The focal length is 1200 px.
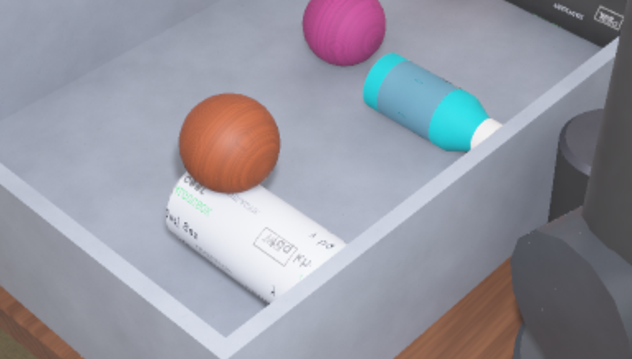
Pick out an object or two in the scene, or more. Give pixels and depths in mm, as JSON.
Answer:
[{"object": "ball", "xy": [344, 23], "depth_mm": 965}, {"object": "bottle", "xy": [427, 104], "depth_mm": 908}]

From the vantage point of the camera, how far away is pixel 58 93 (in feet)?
3.274

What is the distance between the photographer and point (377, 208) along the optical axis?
2.906 feet

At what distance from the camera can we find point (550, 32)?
104.4 cm

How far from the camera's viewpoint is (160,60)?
3.372ft

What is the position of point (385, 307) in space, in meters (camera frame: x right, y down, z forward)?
(0.043, 0.079, 0.744)

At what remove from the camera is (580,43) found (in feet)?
3.380

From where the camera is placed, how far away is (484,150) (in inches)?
29.63

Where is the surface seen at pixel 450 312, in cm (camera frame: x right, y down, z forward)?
(9.1, 9.0, 81.3)

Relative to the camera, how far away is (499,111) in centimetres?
96.5

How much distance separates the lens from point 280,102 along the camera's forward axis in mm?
980
